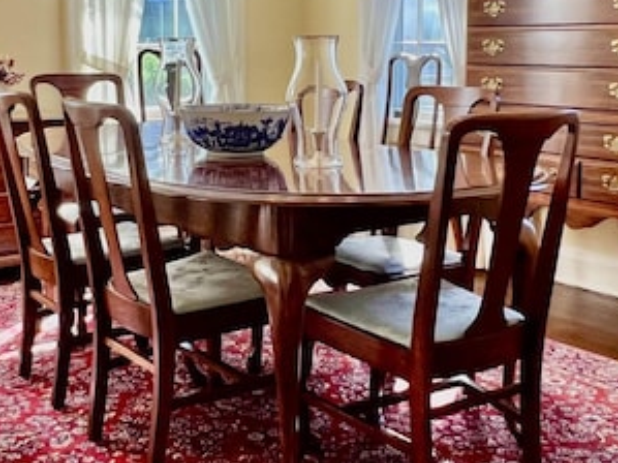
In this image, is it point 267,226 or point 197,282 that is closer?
point 267,226

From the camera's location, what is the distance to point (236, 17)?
5.33 m

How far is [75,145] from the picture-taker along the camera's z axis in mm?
2357

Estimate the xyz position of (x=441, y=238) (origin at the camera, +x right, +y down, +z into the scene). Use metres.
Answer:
(0.28, 0.01, 1.97)

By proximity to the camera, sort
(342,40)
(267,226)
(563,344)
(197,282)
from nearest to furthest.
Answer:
(267,226) < (197,282) < (563,344) < (342,40)

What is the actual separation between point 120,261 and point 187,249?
0.84m

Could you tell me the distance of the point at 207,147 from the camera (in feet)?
8.95

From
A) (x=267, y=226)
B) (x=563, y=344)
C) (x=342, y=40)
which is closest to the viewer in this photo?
(x=267, y=226)

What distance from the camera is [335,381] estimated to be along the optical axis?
3139mm

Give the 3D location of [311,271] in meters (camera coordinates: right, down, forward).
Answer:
(0.00, 0.09, 2.14)

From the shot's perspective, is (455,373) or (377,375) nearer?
(455,373)

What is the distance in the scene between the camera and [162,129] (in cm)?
328

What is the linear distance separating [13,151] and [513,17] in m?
2.21

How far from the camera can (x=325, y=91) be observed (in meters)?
2.59

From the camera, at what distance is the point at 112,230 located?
2.37 meters

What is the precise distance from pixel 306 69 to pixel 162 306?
820 mm

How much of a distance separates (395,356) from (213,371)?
0.71 m

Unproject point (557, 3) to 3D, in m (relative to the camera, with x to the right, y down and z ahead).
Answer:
(1.00, -0.92, 3.70)

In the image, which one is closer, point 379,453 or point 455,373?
point 455,373

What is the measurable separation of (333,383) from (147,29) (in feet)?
8.94

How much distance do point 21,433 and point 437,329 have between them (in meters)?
1.27

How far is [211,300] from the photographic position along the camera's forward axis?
2.39 metres

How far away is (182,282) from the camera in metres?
2.53
